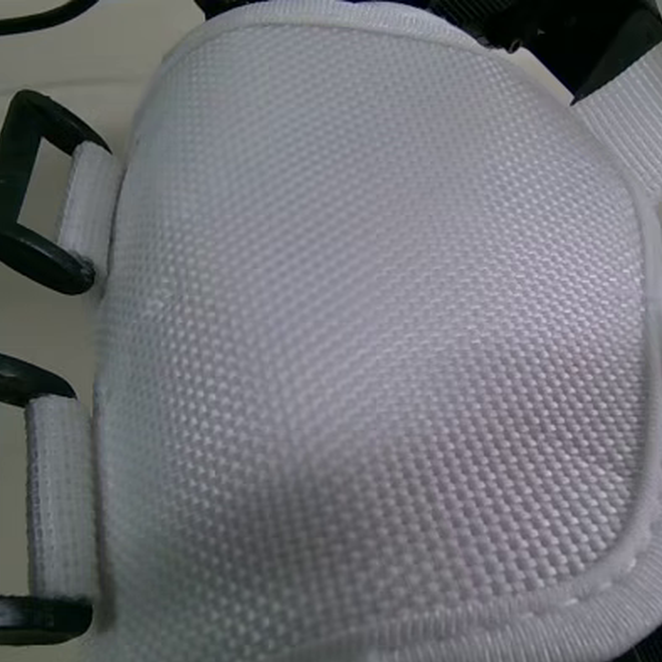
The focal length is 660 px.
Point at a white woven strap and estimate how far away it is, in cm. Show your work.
Position in the image: (61, 520)
Edge pixels: (57, 396), (63, 596)
Size in pixels = √((63 − 57)² + (596 − 396)²) = 200 px
Real size ≈ 2.7 cm
Depth = focal length × real size ÷ size in pixels = 660 × 2.7 ÷ 200 = 8.9 cm
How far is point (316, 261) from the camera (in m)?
0.086
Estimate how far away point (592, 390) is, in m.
0.077
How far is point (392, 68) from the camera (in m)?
0.093
